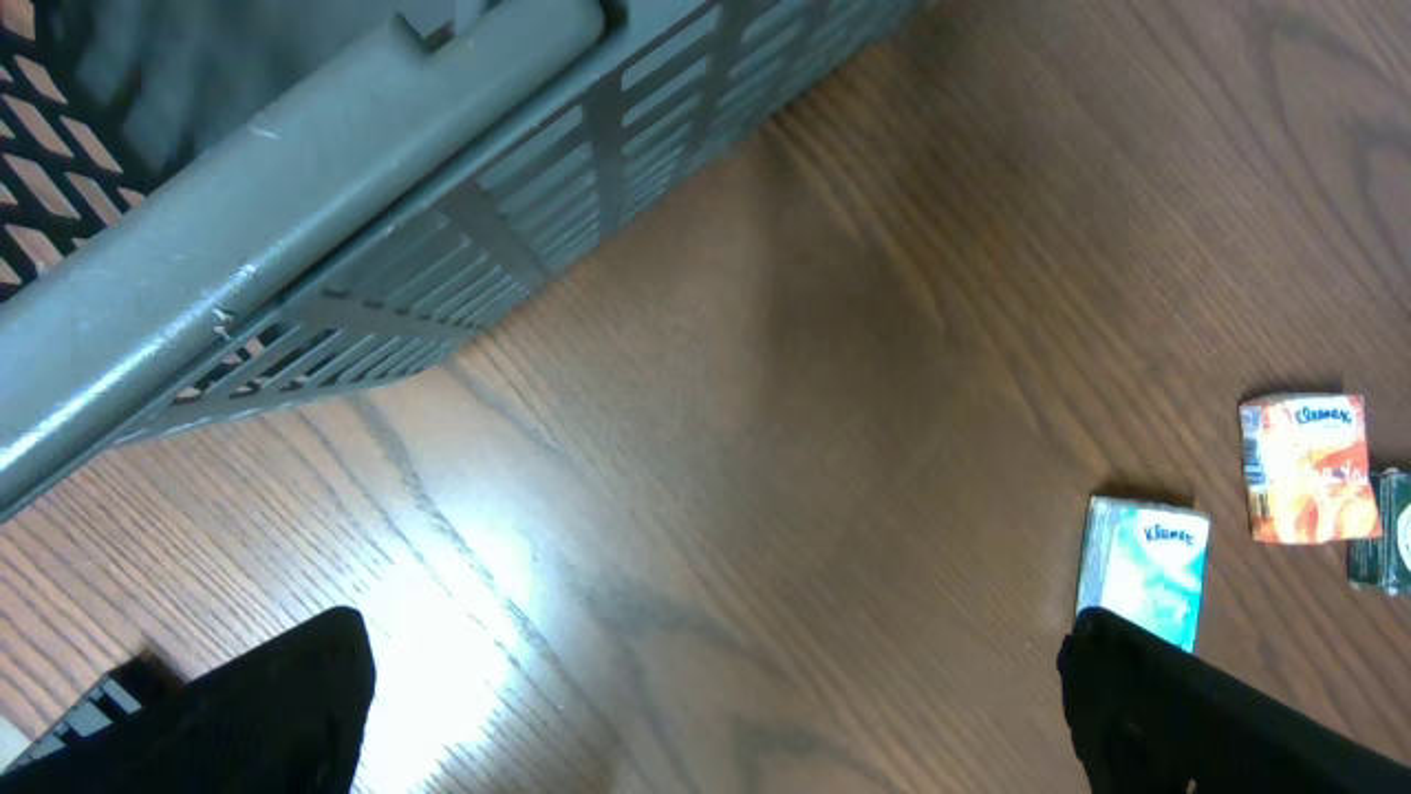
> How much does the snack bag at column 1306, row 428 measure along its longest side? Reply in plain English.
It measures roughly 7.3 cm.
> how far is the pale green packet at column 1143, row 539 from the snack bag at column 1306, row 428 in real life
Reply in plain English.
Roughly 10.4 cm in a straight line.
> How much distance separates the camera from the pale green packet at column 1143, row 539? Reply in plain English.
Depth: 34.4 cm.
